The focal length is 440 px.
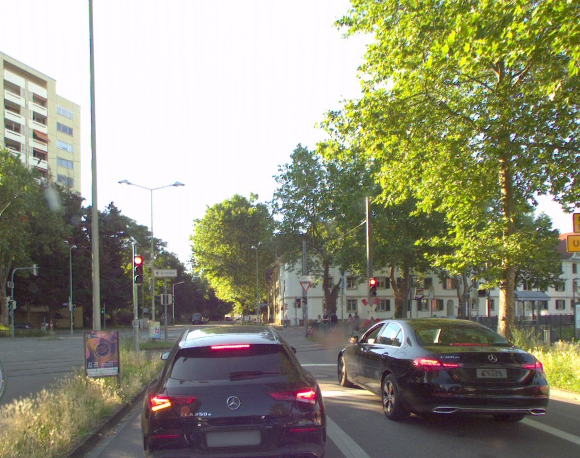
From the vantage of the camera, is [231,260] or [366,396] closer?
[366,396]

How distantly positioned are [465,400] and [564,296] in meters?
82.7

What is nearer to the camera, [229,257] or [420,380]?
[420,380]

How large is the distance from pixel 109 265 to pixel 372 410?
59.4 metres

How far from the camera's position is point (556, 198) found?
19.9 m

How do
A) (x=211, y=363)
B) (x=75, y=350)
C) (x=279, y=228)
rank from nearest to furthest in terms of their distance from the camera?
(x=211, y=363) → (x=75, y=350) → (x=279, y=228)

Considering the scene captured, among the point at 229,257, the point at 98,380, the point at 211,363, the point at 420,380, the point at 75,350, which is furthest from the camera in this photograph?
the point at 229,257

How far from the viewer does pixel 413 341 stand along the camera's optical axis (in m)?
6.25

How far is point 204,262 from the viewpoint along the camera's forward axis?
65326 millimetres

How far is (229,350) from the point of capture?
3.95 metres

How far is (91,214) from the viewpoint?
816cm

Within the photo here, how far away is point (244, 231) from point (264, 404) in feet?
194

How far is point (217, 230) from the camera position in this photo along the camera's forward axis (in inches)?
2511

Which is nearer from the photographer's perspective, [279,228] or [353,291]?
[279,228]

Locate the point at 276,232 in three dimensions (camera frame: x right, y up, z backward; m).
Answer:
(-1.84, -0.44, -48.74)

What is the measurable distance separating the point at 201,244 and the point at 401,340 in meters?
63.8

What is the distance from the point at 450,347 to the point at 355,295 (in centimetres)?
5429

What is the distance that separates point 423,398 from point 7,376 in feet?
15.5

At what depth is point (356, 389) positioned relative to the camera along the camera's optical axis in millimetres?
8394

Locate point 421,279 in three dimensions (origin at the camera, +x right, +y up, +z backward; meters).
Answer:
(14.25, -5.76, -51.37)

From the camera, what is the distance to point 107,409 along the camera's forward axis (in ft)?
19.2

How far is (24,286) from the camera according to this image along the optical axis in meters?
51.4

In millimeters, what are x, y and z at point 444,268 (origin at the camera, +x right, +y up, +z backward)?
(5246, -1459, -16327)
